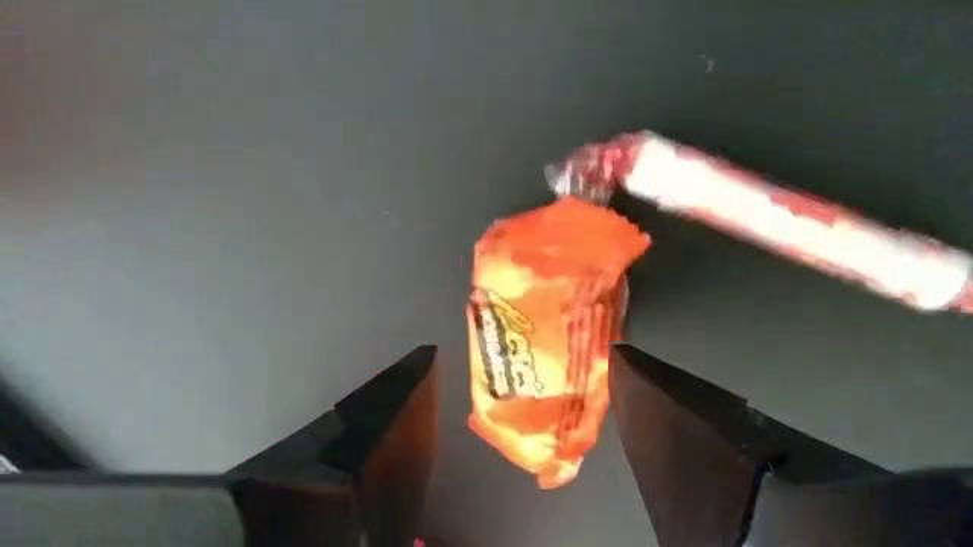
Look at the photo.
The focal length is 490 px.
Q1. State the distance between the gripper fingertips and the orange-wrapped candy seen at <540, 350>. Give it in m.
A1. 0.004

Q2. Determine whether the pale stick candy seen at <776, 221> is within 0.04 meters of the end-effector fingertips. Answer yes or no.
A2. no

